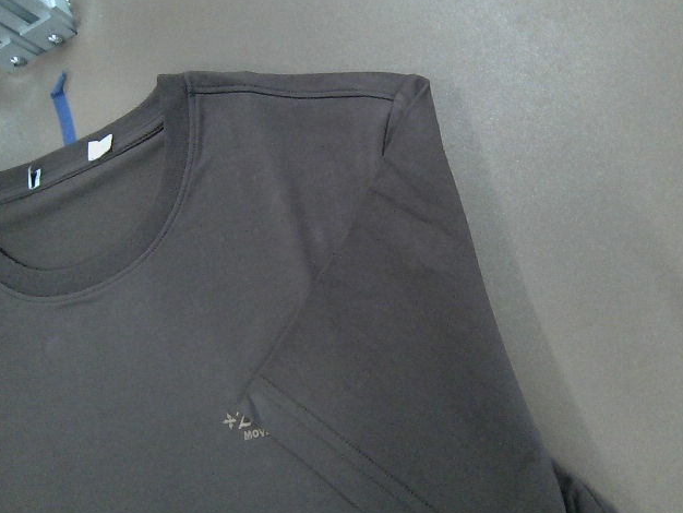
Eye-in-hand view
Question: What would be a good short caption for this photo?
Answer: Dark T-shirt on a plain surface

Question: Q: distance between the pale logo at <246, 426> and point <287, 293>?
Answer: Approximately 75 mm

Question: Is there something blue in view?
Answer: Yes, there is a thin blue strip near the upper left.

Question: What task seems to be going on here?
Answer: A piece of clothing seems to be being folded or laid out flat.

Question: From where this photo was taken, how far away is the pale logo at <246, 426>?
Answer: Approximately 273 mm

